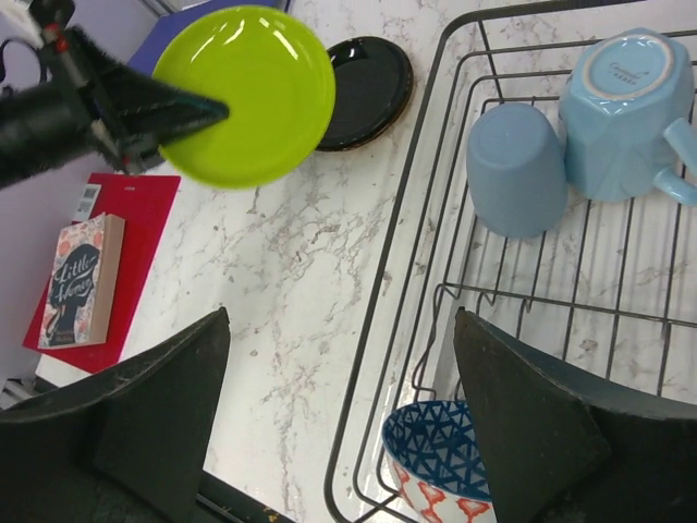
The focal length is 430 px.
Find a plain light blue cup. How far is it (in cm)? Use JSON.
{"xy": [516, 179], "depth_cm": 29.0}
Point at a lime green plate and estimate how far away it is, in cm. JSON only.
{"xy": [253, 59], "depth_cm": 34.5}
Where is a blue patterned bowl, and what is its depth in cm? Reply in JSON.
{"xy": [437, 467], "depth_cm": 32.3}
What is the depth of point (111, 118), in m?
0.303
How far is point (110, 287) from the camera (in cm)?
63.5
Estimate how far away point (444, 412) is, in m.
0.340
